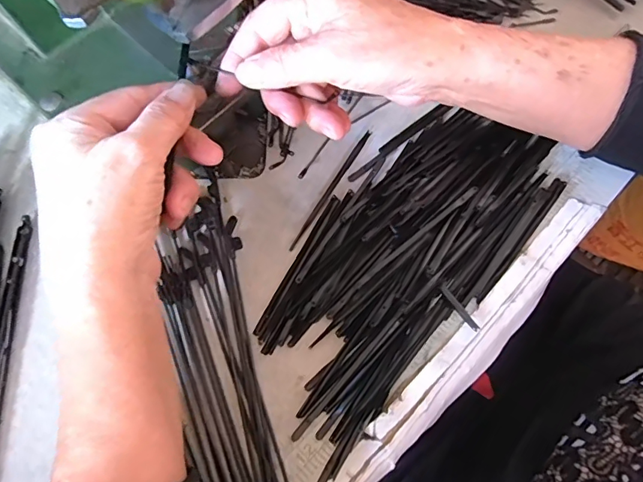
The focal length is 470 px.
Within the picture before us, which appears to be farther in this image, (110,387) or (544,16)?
(544,16)

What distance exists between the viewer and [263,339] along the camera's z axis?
0.277 m

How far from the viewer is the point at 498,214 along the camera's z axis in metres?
0.290

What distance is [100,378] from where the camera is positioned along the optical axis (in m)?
0.193

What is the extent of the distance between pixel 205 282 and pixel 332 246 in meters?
0.081

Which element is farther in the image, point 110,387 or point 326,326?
point 326,326

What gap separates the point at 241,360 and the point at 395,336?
0.297ft

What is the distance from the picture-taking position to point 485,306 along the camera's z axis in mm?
274

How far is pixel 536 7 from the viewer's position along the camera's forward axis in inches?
13.72

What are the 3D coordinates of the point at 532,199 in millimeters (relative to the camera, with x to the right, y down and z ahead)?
(136, -27, 295)

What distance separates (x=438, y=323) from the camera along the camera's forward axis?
275 mm

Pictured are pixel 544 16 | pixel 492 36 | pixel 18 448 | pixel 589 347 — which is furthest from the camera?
pixel 589 347

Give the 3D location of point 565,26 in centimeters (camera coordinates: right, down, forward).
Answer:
(18.5, -16.1, 34.7)

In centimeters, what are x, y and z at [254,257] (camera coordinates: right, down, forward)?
(-4.1, 1.0, 29.5)

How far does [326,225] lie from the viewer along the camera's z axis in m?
0.297

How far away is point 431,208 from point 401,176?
0.094 ft

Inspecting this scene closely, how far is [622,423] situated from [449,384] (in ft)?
0.311

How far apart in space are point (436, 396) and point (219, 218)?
171mm

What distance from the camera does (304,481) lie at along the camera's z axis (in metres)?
0.251

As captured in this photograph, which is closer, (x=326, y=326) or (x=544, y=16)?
(x=326, y=326)

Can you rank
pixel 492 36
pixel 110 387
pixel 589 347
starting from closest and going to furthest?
1. pixel 110 387
2. pixel 492 36
3. pixel 589 347

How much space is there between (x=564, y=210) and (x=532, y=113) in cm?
7.2

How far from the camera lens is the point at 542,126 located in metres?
0.274
